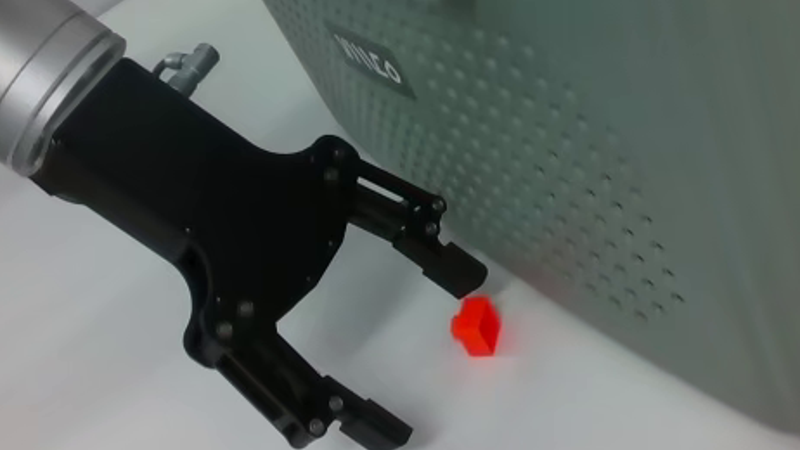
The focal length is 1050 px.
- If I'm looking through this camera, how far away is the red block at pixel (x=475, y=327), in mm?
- The camera is 372 millimetres from the red block at pixel (x=475, y=327).
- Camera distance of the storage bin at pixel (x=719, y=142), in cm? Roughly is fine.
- Looks like 22 centimetres.
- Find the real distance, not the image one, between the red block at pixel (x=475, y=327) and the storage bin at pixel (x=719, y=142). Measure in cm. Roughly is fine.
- It comes to 17 centimetres.
